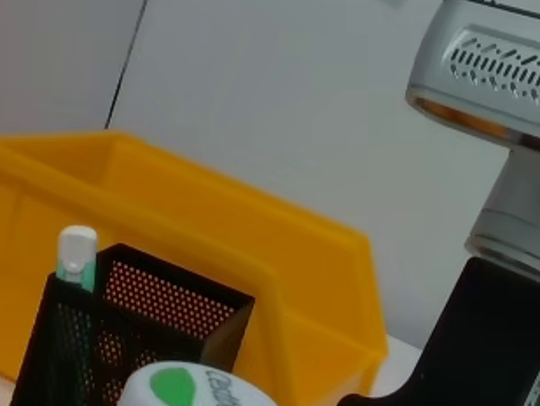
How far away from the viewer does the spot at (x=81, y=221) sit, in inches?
roughly 21.3 in

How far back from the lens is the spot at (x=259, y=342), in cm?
roughly 50.6 cm

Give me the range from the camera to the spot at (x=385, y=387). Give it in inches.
roughly 29.5 in

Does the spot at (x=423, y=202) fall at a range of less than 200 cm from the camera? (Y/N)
Y

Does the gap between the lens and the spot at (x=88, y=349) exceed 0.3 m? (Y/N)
Y

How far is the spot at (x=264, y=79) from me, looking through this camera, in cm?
roughly 89.2 cm

